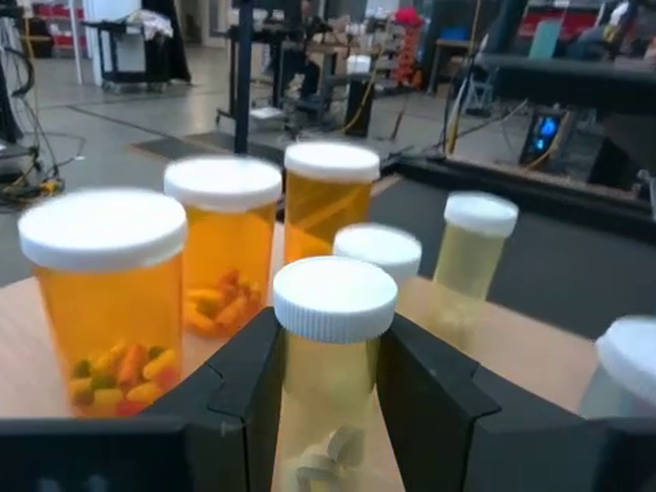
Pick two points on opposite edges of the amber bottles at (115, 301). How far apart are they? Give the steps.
Physical size ~ 3.7 cm
Opposite edges: (47, 310), (180, 293)
Apparent size = sqrt((180 - 47)**2 + (310 - 293)**2) = 134 px
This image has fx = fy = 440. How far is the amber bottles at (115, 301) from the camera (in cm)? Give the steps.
Distance = focal length * physical size / apparent size = 440 * 3.7 / 134 = 12.1 cm
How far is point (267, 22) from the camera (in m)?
3.659
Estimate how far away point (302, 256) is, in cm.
21.9
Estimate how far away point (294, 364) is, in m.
0.093
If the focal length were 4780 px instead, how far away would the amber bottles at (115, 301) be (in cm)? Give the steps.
Distance = focal length * physical size / apparent size = 4780 * 3.7 / 134 = 132.0 cm
